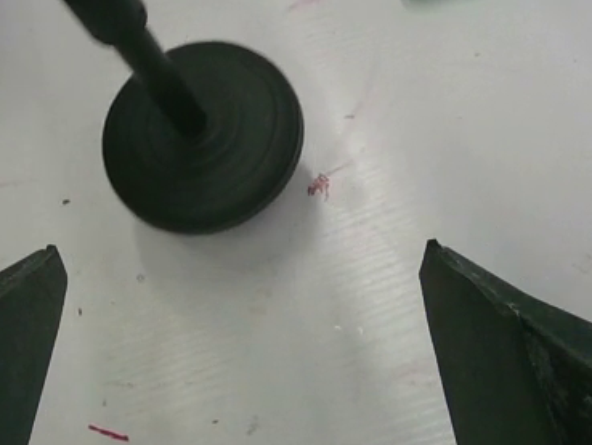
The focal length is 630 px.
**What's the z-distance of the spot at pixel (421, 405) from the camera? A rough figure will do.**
It's 32 centimeters away.

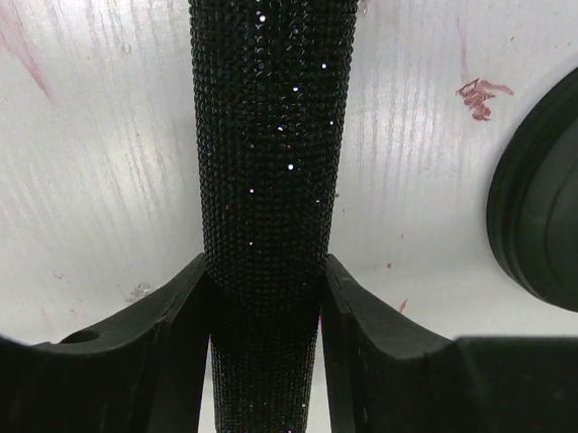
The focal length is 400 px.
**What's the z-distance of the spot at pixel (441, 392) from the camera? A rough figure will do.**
It's 4 centimeters away.

